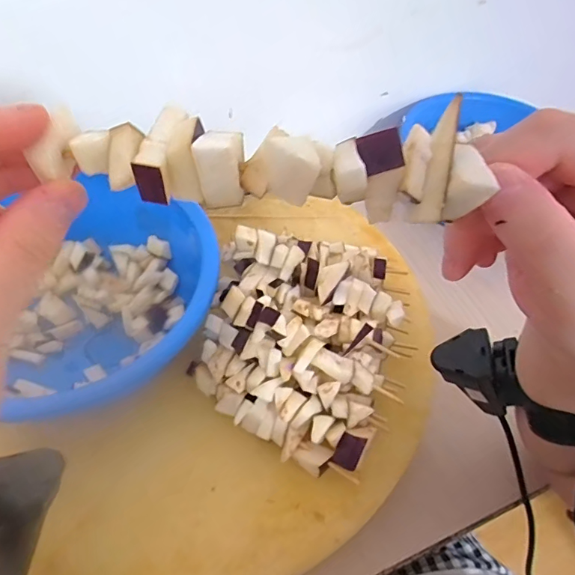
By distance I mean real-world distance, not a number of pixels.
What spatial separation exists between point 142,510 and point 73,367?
12.5cm

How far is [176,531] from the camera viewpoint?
0.298 m

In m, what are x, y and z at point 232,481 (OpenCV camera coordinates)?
(-0.038, 0.135, 0.318)

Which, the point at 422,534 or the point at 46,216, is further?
the point at 422,534

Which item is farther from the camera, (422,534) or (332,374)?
(422,534)

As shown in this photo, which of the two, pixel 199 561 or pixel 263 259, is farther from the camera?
pixel 263 259

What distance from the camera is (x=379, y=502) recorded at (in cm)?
31.7

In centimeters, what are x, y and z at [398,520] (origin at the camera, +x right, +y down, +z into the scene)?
(8.8, 18.5, 36.3)

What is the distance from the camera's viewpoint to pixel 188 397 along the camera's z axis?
343 mm

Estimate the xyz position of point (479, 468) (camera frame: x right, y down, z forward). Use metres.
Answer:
(0.165, 0.156, 0.393)

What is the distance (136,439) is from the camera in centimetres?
32.6

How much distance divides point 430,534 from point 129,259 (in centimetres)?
34.2

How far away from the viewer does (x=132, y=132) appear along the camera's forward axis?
0.135 meters

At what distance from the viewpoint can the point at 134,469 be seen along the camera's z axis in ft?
1.038

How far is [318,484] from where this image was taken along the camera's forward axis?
319mm

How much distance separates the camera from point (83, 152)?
0.434 ft

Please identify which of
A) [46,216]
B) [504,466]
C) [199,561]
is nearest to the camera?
[46,216]

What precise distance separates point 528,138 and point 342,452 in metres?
0.238

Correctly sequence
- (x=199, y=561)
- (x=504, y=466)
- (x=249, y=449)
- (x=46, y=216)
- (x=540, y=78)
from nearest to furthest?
1. (x=46, y=216)
2. (x=199, y=561)
3. (x=249, y=449)
4. (x=504, y=466)
5. (x=540, y=78)

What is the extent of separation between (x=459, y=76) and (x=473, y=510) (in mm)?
1433

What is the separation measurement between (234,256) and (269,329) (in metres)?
0.086

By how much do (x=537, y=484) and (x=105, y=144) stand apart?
41.3 centimetres

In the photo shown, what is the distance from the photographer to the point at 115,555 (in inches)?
11.30
